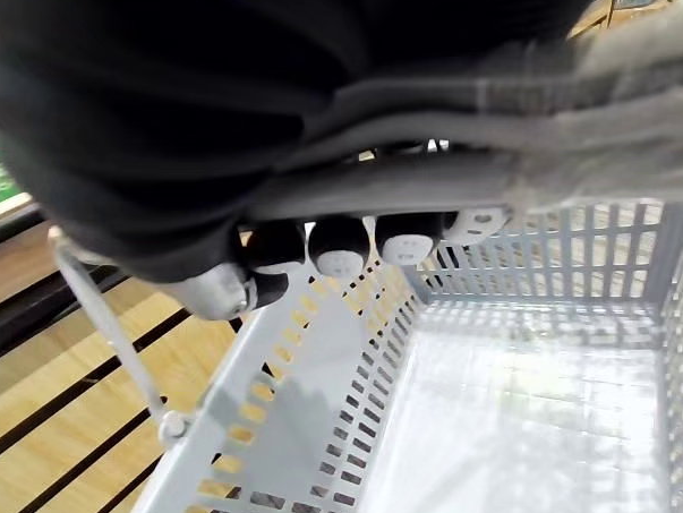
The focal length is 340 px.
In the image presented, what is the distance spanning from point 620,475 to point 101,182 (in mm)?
337

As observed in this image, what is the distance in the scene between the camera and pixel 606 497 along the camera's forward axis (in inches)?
9.12

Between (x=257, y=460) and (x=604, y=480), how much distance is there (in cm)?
24.0

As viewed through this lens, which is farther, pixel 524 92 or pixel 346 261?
pixel 346 261

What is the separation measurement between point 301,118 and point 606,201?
0.186ft

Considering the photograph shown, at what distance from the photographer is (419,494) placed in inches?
10.66

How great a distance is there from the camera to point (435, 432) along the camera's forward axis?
29.7 centimetres

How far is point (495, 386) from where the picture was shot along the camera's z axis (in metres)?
0.303

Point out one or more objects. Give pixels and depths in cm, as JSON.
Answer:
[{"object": "basket handle", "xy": [589, 171], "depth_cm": 6.0}]

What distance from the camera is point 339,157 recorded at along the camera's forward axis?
73 mm

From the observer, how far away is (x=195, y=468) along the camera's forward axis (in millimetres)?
164

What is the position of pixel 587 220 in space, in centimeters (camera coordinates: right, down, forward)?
(18.4, -2.7, 26.3)

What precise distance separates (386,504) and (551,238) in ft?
0.826

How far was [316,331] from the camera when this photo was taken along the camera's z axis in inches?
9.99

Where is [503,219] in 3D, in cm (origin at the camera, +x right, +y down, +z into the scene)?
(3.5, -0.8, 7.6)

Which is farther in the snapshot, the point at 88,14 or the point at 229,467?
the point at 229,467

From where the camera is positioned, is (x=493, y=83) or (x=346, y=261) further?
(x=346, y=261)

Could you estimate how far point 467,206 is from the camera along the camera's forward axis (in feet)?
0.237
